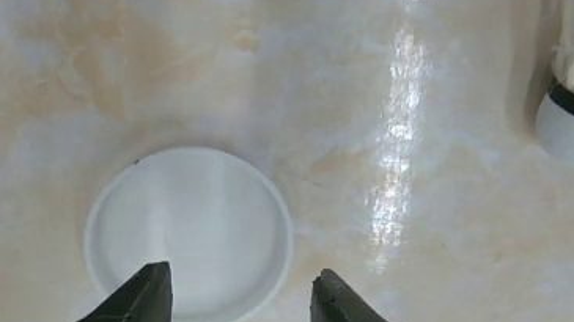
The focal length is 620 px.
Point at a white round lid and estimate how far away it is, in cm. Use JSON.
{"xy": [198, 209], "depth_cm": 19.8}
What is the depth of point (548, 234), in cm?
21.5
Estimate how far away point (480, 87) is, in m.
0.191
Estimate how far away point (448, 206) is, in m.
0.206
